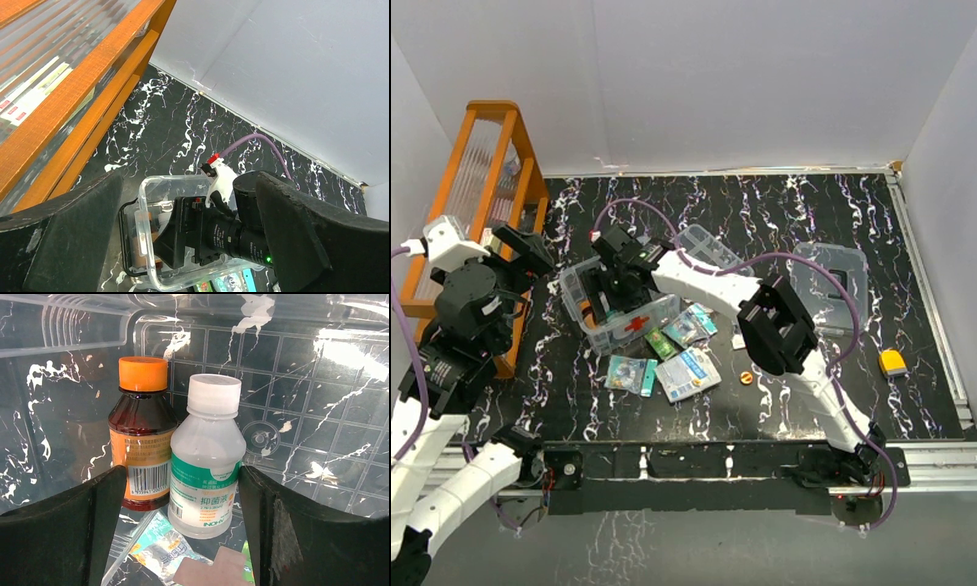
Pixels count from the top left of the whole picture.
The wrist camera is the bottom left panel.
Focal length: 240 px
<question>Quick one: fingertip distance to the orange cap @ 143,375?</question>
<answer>approx. 0.060 metres</answer>
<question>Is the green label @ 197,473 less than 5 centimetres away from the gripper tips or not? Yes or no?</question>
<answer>yes</answer>
